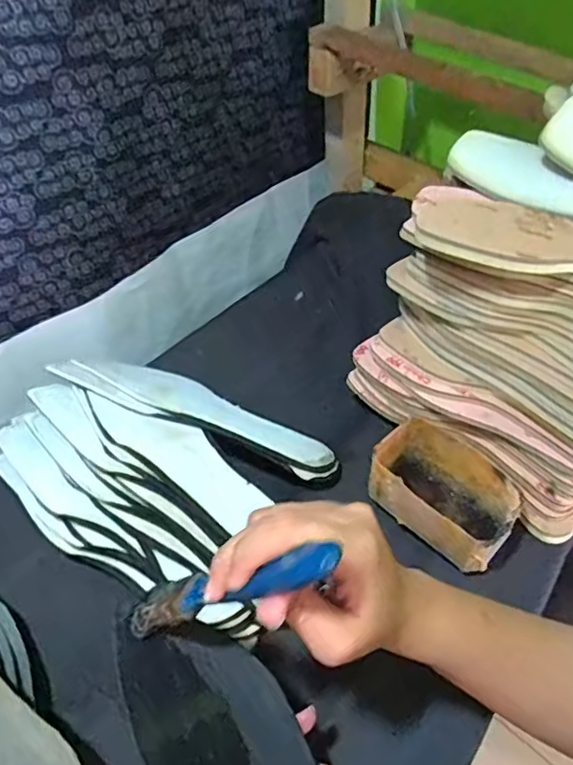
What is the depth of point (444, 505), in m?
0.47
